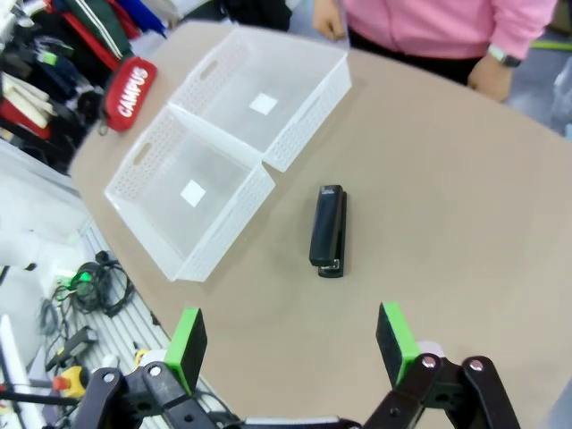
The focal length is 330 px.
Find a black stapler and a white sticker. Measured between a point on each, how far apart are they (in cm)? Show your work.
Black stapler: at (328, 232), depth ≈ 38.4 cm
White sticker: at (263, 103), depth ≈ 57.3 cm
Offset across the image ≈ 24.9 cm
Depth offset = 57.3 − 38.4 = 18.9 cm
Straight-line distance = √(offset across the image² + depth offset²) = √(24.9² + 18.9²) = 31.3 cm
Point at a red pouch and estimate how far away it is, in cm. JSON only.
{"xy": [126, 93], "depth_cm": 72.9}
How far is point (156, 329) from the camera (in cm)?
66.8
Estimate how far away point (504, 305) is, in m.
0.316
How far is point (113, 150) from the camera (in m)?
0.745
